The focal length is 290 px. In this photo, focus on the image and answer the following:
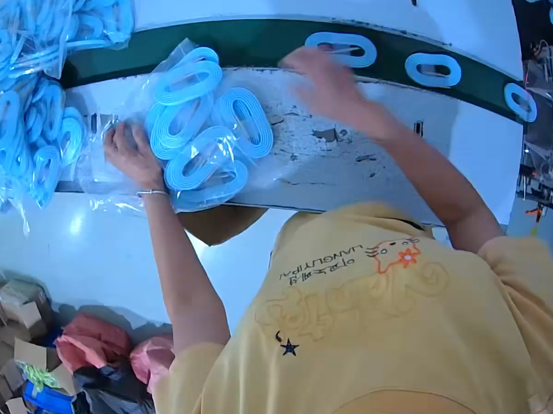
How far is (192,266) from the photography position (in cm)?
40.4

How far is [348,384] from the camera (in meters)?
0.165

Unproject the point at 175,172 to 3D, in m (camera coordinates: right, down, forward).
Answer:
(-0.164, -0.059, 0.443)

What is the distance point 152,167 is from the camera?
44.5cm

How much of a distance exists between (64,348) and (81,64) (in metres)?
1.911

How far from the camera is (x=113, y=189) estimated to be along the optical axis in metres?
0.468

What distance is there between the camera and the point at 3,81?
0.315 meters

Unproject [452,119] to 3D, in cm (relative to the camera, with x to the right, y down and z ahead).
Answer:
(31.5, -15.5, 41.3)

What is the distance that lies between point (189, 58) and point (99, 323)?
6.710 ft

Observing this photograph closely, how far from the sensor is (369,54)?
41.6 centimetres

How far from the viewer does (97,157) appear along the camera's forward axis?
0.486m

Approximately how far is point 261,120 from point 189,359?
1.178ft

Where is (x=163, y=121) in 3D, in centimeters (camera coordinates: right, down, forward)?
(-18.1, -14.5, 42.7)

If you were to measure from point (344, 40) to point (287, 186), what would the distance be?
27.2 centimetres

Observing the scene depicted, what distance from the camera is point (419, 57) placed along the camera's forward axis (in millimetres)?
416

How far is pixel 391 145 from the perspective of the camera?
35.1 centimetres
